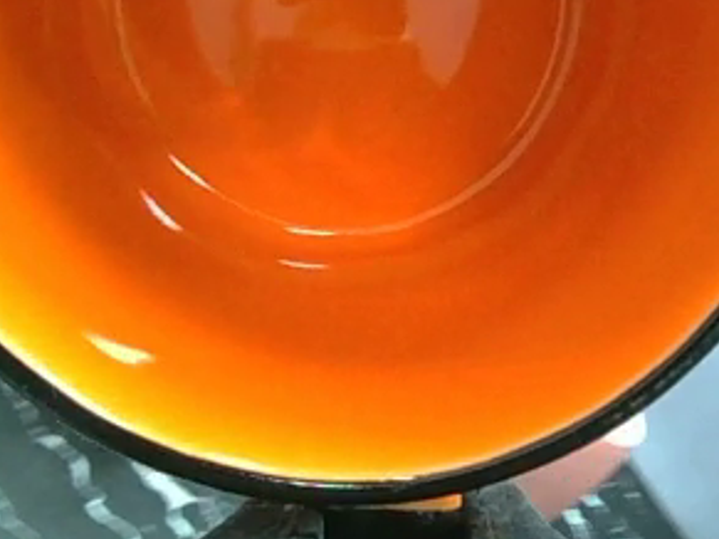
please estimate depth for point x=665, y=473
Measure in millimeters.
I'd estimate 809 millimeters.
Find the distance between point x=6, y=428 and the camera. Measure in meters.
That's 0.462 meters.
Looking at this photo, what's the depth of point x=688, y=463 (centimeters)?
Close to 79.7 centimeters.
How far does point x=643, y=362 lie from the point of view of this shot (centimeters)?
10.0 centimeters from the camera.
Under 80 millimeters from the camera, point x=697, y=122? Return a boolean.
False
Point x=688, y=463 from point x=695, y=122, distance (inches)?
About 29.1 inches apart.
